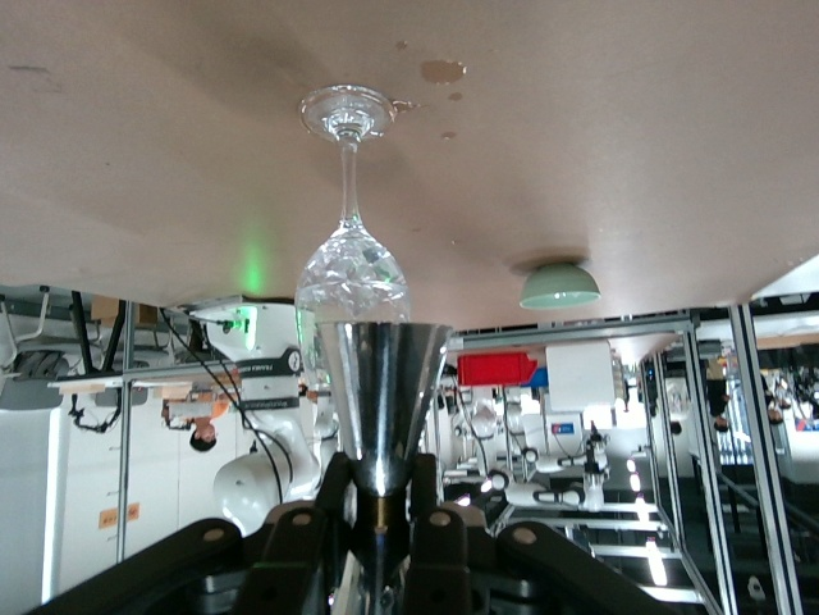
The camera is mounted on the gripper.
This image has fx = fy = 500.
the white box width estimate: 26.9 cm.
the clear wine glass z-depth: 31.6 cm.
